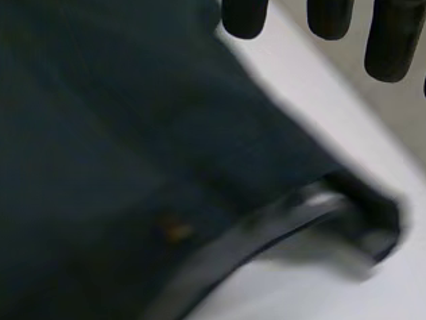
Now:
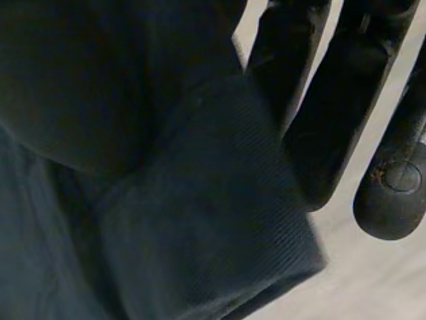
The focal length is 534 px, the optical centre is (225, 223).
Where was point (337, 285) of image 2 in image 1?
out of view
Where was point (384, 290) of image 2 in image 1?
out of view
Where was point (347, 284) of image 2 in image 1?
out of view
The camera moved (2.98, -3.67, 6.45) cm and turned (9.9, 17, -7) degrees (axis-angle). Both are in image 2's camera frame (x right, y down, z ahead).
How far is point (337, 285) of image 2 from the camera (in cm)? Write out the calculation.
In image 1: out of view, so can't triangulate
Depth by eye ≈ 57.2 cm
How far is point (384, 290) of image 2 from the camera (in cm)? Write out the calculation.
In image 1: out of view, so can't triangulate
Depth by eye ≈ 55.3 cm
